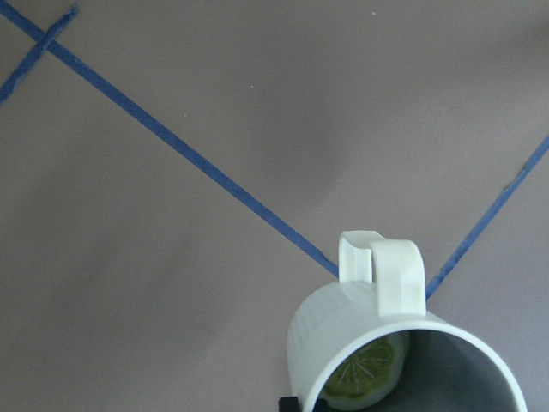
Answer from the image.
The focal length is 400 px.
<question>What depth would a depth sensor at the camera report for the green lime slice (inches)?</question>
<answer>approximately 8.1 inches</answer>
